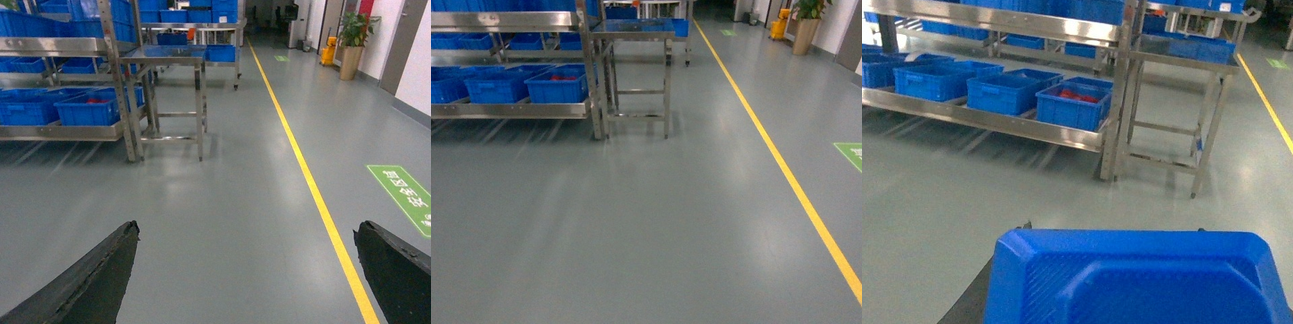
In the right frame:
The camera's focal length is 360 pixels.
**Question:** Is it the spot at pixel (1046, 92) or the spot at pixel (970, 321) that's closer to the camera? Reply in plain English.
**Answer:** Between the spot at pixel (970, 321) and the spot at pixel (1046, 92), the nearer to the camera turns out to be the spot at pixel (970, 321).

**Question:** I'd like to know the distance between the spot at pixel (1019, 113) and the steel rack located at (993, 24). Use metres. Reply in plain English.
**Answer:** The distance separating the spot at pixel (1019, 113) and the steel rack located at (993, 24) is roughly 0.51 metres.

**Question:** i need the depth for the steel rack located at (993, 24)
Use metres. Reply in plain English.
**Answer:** The steel rack located at (993, 24) is at a depth of 1.77 metres.

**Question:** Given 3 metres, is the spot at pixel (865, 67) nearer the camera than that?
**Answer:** Yes

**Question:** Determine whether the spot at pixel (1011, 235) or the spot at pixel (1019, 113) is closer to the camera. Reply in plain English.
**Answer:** Between the spot at pixel (1011, 235) and the spot at pixel (1019, 113), the one more in the foreground is the spot at pixel (1011, 235).

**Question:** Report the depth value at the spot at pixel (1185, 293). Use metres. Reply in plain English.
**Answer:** From the lens, the spot at pixel (1185, 293) is about 0.06 metres away.

